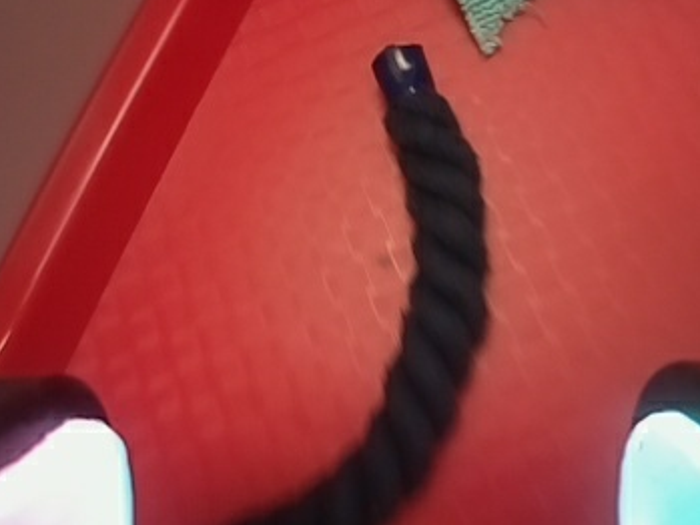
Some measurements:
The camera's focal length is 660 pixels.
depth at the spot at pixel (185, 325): 16.5 cm.
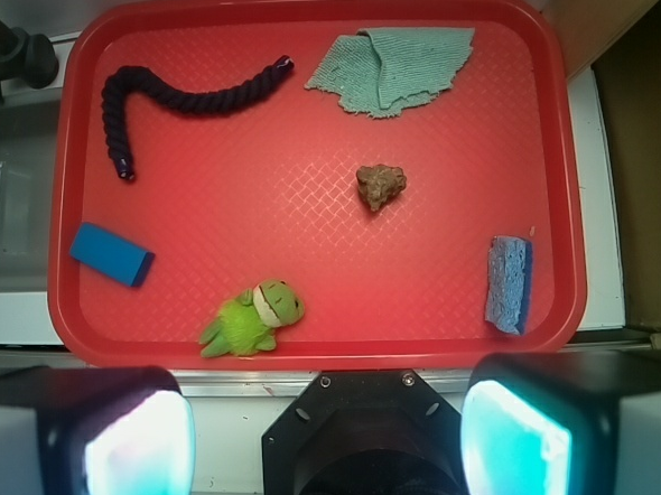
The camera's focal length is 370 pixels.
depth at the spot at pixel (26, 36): 28.6 cm.
